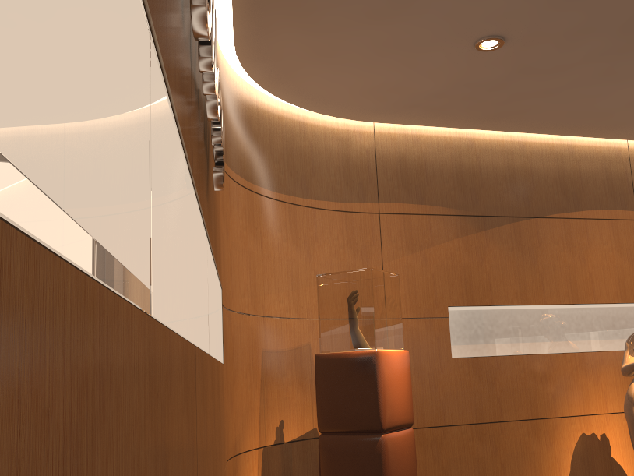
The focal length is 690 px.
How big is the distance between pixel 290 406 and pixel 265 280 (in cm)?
88

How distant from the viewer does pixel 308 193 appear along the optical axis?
516 cm

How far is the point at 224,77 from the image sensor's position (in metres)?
4.34

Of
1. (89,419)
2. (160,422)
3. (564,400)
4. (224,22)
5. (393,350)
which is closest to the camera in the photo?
(89,419)

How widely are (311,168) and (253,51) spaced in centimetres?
122

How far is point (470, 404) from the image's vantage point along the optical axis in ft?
17.5

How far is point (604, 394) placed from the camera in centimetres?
569

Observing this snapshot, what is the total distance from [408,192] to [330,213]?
720mm

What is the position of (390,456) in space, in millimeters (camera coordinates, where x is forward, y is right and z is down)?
(4007, 432, 1284)

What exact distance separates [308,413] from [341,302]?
98 cm

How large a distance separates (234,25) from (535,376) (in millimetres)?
3607

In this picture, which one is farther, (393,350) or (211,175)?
(393,350)

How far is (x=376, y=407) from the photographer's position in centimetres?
402

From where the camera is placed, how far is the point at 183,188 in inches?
57.3

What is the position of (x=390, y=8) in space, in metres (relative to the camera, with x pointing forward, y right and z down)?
(3.79, 0.40, -1.25)

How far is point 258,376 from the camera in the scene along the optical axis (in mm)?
4408

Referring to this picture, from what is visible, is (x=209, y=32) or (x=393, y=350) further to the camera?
(x=393, y=350)

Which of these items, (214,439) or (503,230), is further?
(503,230)

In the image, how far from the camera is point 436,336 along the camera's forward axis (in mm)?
5365

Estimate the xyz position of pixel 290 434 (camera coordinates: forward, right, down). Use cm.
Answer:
(462, -18, 132)

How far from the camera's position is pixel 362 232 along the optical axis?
536 centimetres

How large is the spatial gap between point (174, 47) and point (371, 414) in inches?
123

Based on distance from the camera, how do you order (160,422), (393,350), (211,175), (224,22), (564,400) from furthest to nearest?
(564,400) > (393,350) > (224,22) > (211,175) > (160,422)
